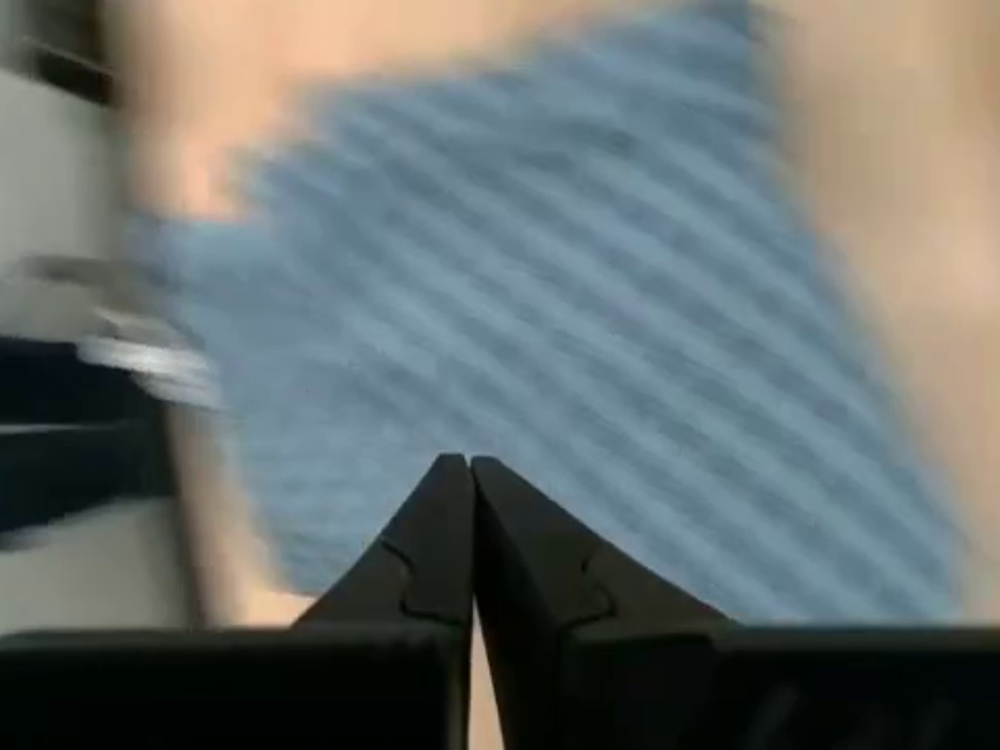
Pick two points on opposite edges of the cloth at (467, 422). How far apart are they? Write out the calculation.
Actual span ~ 24.9 cm
Edges: (262, 502), (833, 280)
Span in pixels = sqrt((833 - 262)**2 + (502 - 280)**2) = 613 px
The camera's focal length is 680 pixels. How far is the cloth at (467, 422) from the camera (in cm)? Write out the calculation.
Depth = focal length * actual span / span in pixels = 680 * 24.9 / 613 = 27.6 cm
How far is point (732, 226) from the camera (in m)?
0.243
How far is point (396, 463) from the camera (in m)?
0.291
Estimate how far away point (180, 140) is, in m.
0.339
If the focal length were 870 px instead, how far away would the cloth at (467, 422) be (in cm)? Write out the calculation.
Depth = focal length * actual span / span in pixels = 870 * 24.9 / 613 = 35.3 cm
